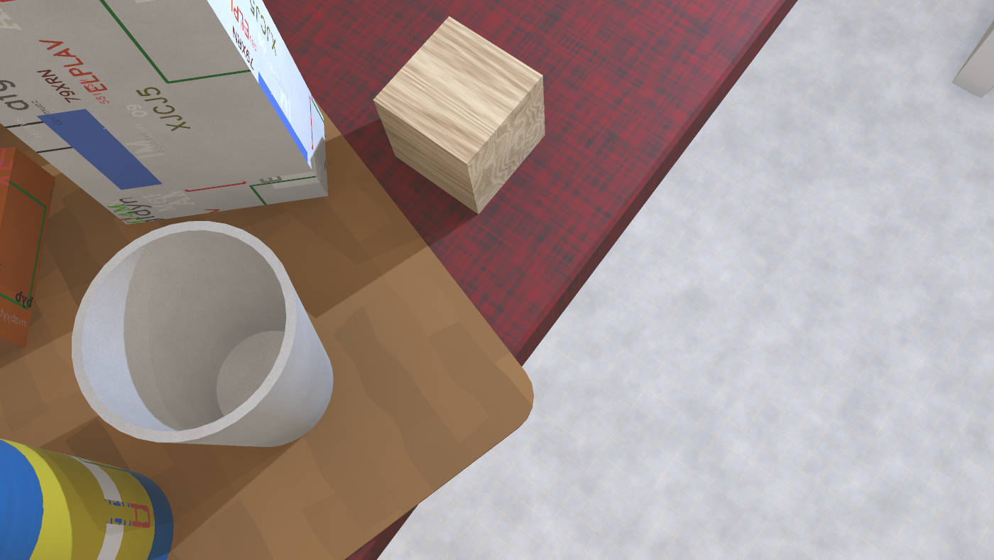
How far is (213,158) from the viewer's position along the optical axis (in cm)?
30.0

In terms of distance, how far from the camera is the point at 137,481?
29.0 cm

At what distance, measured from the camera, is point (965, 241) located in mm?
1233

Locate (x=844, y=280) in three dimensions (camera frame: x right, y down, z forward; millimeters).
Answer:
(505, 1, 1227)

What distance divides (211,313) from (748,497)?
0.99 m

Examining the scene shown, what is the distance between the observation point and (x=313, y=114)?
0.33 metres

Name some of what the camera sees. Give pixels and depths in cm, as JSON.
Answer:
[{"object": "block", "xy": [463, 114], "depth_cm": 29.8}]

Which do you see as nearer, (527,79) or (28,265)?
(527,79)

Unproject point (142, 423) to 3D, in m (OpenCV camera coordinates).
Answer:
(-0.101, 0.041, 0.240)

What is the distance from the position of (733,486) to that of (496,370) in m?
0.93

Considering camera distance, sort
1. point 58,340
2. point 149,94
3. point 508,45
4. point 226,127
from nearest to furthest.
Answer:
point 149,94 → point 226,127 → point 58,340 → point 508,45

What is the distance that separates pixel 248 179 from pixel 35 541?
146 millimetres

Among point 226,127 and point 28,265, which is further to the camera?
point 28,265

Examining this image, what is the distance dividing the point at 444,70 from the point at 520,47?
6.4 cm

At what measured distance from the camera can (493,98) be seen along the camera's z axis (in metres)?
0.30

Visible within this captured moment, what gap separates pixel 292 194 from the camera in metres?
0.33

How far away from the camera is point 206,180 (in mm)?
314

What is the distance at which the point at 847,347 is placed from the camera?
1.19 m
